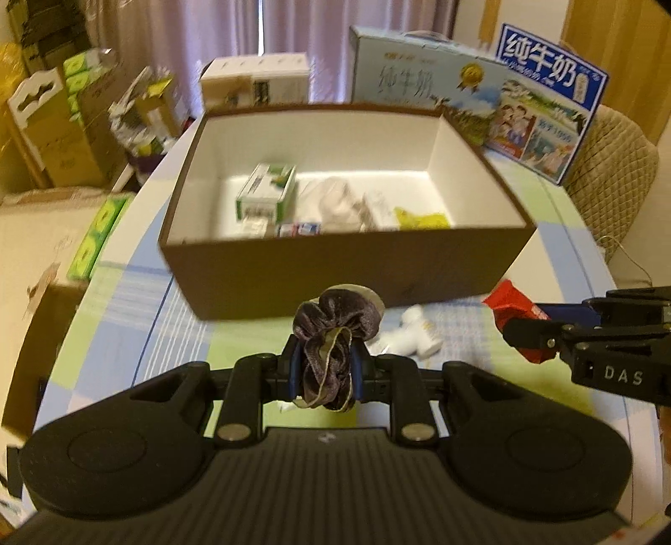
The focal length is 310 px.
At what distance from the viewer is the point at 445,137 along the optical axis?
1.350 ft

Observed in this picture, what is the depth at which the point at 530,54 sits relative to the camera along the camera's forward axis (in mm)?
395

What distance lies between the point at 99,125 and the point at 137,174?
0.820 ft

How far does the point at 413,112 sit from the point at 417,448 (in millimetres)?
448

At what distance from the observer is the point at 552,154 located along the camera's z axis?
50.0 centimetres

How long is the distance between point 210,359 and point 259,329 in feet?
0.194

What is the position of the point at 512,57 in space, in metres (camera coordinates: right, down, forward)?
(0.342, -0.405, 0.421)

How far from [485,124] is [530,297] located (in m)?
0.351

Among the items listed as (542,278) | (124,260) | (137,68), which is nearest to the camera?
(124,260)

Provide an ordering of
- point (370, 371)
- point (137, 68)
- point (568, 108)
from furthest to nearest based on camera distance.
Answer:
1. point (137, 68)
2. point (568, 108)
3. point (370, 371)

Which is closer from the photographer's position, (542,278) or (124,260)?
(124,260)

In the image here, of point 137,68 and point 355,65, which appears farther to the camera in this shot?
point 137,68

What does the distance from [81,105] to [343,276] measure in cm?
104.1

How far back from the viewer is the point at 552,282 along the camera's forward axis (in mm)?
376

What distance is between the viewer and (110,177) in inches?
35.31

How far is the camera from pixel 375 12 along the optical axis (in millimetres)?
1000

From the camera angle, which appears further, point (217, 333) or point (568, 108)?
point (568, 108)

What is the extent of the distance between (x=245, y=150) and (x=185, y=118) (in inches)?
30.65

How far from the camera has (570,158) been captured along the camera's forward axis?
47.8 centimetres

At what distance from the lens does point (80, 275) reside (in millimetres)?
522

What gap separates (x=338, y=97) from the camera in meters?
1.353

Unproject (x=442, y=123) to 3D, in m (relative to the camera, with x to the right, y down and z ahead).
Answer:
(0.161, -0.222, 0.412)

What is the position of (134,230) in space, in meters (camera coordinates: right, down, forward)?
(-0.282, -0.058, 0.373)
